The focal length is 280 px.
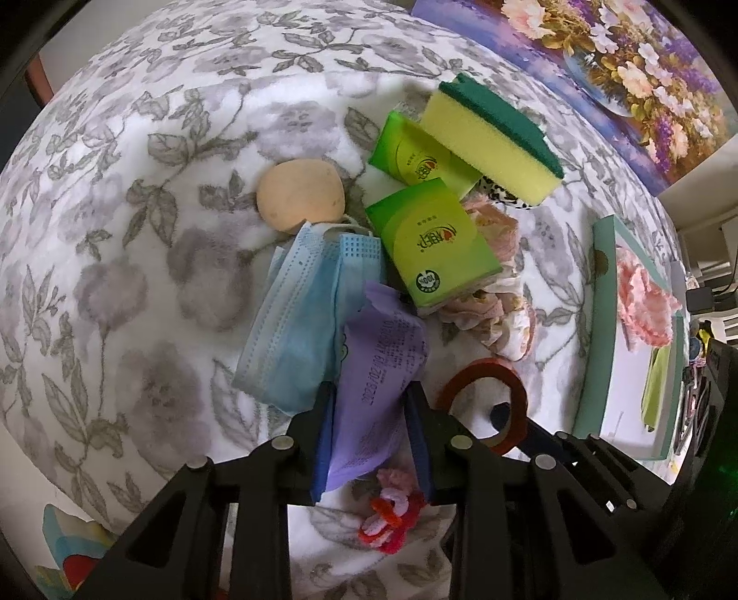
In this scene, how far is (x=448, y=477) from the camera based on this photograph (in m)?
0.068

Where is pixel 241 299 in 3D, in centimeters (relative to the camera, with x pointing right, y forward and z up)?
(-6.7, 13.8, 0.9)

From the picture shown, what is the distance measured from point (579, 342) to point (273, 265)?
0.236 metres

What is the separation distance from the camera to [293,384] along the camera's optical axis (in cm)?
11.6

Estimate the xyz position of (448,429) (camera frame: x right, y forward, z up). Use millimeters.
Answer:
(27, 87, -38)

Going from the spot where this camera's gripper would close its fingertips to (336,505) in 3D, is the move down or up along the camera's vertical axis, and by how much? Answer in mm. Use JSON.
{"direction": "down", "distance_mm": 71}

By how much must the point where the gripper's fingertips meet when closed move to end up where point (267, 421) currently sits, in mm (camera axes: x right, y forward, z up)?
(-52, 2, -19)

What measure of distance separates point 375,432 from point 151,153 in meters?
0.231

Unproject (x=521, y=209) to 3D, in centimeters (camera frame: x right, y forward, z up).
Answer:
(12.4, 19.2, 8.6)

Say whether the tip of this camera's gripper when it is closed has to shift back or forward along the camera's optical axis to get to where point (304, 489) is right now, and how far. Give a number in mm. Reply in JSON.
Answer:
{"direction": "back", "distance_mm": 67}

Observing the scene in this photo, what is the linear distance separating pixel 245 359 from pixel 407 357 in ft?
0.232

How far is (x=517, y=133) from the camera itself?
0.314ft

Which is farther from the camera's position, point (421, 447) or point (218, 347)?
point (218, 347)

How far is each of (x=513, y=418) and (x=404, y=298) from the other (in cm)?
8.5

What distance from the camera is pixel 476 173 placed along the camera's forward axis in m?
0.135

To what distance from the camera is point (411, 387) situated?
0.115 m

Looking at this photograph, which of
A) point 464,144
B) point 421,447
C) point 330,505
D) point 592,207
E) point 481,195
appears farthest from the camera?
point 592,207

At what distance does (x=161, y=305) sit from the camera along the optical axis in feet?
0.417

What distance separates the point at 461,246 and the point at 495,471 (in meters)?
0.099

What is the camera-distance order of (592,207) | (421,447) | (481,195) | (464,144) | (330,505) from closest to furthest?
(421,447) → (464,144) → (330,505) → (481,195) → (592,207)

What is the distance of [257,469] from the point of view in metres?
0.065

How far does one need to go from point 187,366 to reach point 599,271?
33.2 centimetres

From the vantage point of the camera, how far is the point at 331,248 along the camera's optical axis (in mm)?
129

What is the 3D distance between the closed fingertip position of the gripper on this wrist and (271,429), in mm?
54

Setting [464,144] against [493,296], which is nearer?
[464,144]

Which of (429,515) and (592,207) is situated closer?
(429,515)

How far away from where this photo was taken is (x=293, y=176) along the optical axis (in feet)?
0.451
